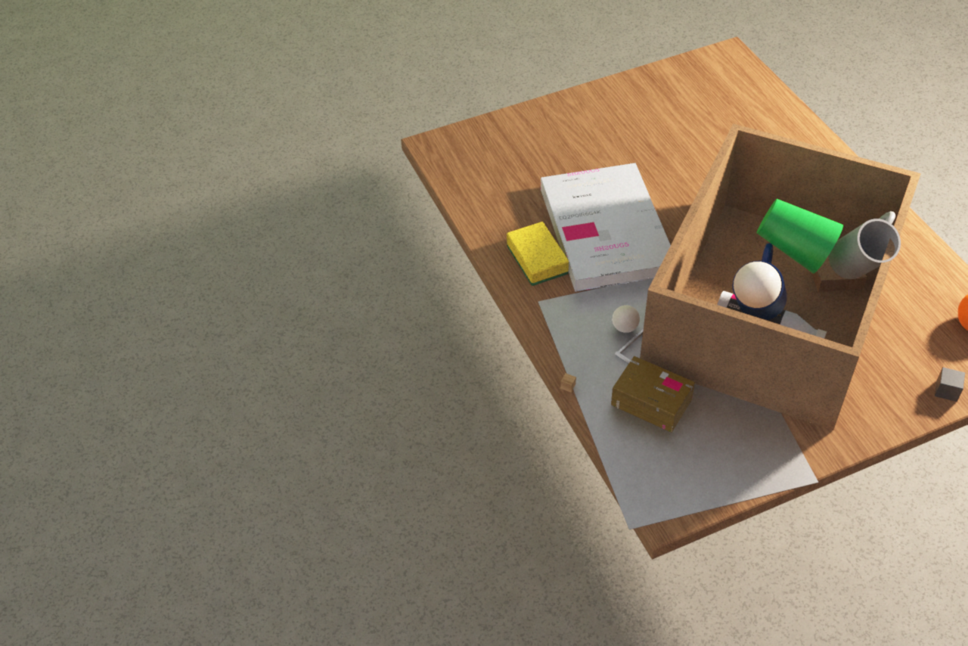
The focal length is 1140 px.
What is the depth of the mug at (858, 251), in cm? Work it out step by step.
Actual size ≈ 10.7 cm
Opposite edges: (831, 267), (896, 231)
Size in the image = sqrt((896 - 831)^2 + (267 - 231)^2) = 74 px
Distance from the camera = focal length * actual size / size in the image = 1140 * 10.7 / 74 = 164.8 cm
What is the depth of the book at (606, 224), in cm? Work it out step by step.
Actual size ≈ 17.9 cm
Opposite edges: (558, 241), (654, 209)
Size in the image = sqrt((654 - 558)^2 + (241 - 209)^2) = 101 px
Distance from the camera = focal length * actual size / size in the image = 1140 * 17.9 / 101 = 202.0 cm
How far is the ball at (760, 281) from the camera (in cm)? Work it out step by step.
Actual size ≈ 6.4 cm
Opposite edges: (741, 301), (773, 268)
Size in the image = sqrt((773 - 741)^2 + (301 - 268)^2) = 46 px
Distance from the camera = focal length * actual size / size in the image = 1140 * 6.4 / 46 = 158.6 cm
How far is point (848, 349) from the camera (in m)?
1.543
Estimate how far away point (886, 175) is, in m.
1.782
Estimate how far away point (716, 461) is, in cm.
163.4
